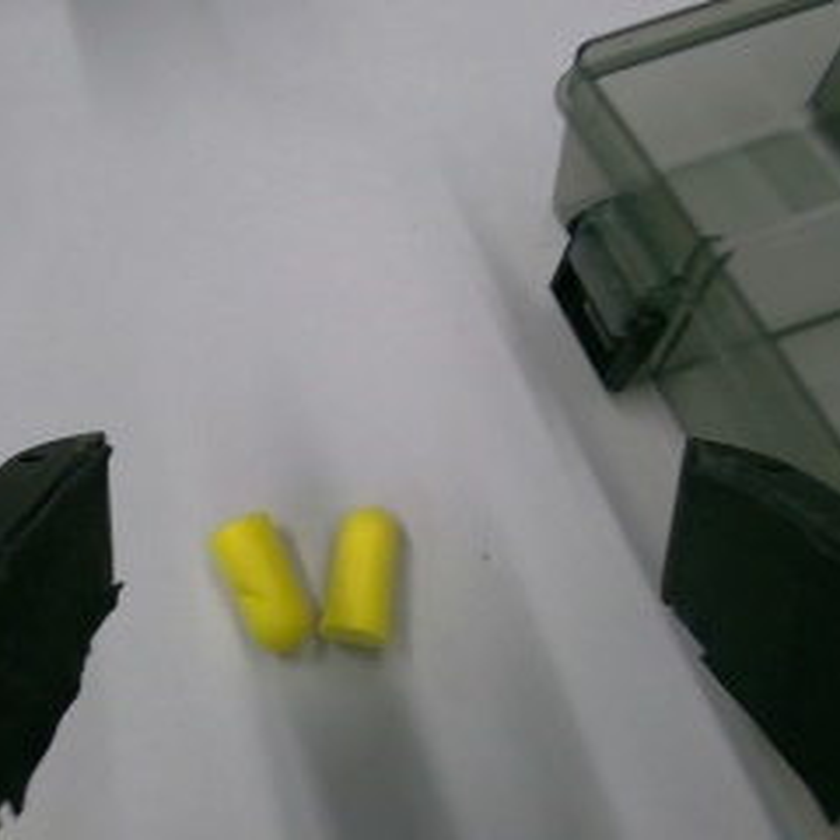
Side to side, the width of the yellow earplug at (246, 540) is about 1.1cm.
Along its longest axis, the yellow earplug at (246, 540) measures 2.5cm.
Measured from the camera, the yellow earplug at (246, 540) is 14.0cm away.
